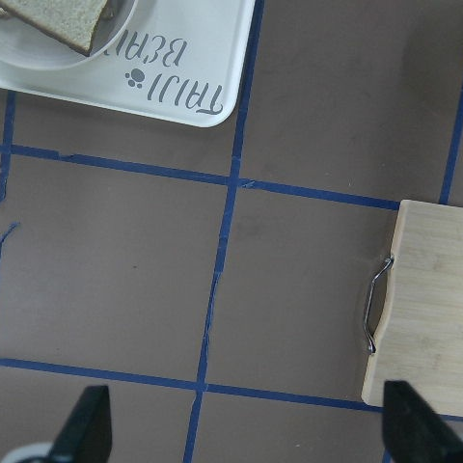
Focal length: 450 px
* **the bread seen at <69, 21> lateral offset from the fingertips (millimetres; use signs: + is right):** -145
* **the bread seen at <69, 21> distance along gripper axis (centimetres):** 29
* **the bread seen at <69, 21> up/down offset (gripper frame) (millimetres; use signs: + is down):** -225
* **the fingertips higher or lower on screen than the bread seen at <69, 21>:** lower
